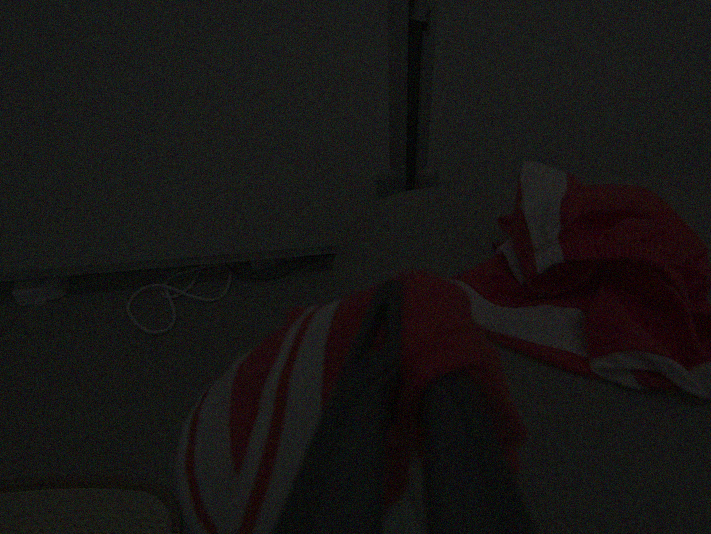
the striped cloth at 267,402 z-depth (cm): 11.4
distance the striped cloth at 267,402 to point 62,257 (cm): 95.4
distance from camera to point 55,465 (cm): 66.6
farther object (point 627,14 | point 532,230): point 627,14
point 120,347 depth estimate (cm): 84.4
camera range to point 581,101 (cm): 74.3
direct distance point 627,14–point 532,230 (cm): 60.5
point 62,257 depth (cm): 90.2
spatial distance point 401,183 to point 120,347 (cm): 59.4
